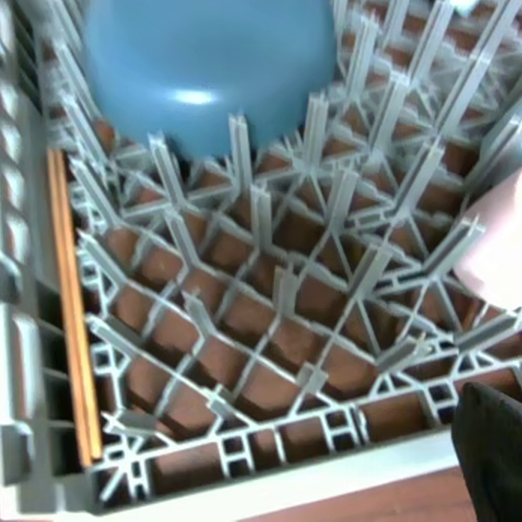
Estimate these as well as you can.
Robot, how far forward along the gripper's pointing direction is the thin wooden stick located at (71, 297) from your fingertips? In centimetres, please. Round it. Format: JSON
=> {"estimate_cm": 23}
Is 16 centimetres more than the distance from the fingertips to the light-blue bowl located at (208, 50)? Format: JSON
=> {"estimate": false}
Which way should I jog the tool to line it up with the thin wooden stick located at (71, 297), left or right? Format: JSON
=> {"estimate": "left"}
